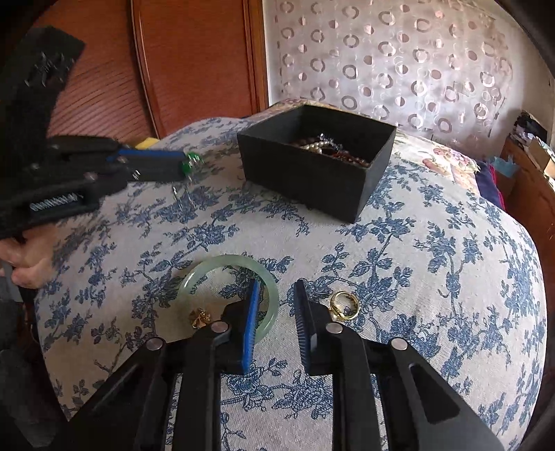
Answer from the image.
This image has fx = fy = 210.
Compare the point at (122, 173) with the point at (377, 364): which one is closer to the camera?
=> The point at (377, 364).
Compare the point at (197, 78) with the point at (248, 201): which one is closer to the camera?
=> The point at (248, 201).
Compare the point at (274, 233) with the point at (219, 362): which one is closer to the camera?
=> The point at (219, 362).
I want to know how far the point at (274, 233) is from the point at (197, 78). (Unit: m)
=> 1.061 metres.
